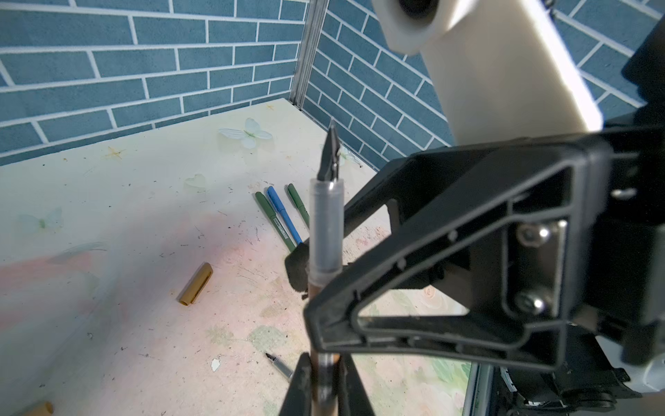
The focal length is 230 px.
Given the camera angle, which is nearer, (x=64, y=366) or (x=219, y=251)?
(x=64, y=366)

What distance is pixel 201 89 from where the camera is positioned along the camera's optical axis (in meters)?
0.490

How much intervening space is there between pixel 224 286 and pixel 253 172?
0.236m

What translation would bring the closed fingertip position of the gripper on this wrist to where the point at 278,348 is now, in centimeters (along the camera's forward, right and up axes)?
(21.9, -6.0, -10.0)

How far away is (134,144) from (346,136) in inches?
20.68

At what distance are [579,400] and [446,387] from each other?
0.168 metres

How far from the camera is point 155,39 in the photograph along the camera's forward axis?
37.7cm

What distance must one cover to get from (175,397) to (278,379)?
11.2 cm

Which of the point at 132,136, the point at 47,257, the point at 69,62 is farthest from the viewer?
the point at 132,136

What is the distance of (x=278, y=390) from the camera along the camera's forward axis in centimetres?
28.7

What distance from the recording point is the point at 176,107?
475mm

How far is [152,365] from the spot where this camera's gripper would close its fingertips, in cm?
27.0

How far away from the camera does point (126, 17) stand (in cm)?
33.7

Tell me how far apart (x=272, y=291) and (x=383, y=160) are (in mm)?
502

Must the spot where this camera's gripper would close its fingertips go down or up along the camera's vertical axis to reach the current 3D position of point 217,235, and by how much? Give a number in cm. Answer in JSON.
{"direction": "up", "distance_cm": 3.9}

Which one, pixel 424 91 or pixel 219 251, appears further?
pixel 424 91

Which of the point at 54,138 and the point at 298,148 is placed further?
the point at 298,148

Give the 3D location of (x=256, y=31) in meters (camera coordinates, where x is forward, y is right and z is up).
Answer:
(0.503, -0.146, 0.397)

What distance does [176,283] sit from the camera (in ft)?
1.038

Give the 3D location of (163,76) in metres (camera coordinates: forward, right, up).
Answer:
(0.421, -0.288, 0.256)

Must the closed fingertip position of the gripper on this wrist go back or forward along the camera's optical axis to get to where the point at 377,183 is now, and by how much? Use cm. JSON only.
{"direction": "forward", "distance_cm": 2.4}

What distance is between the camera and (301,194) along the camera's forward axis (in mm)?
490

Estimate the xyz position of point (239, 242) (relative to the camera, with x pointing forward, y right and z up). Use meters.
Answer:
(0.382, -0.139, -0.023)

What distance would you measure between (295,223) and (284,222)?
0.069ft

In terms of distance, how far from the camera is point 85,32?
315mm

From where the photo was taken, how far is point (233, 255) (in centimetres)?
36.6

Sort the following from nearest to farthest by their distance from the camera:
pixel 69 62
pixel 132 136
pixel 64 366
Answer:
pixel 64 366
pixel 69 62
pixel 132 136
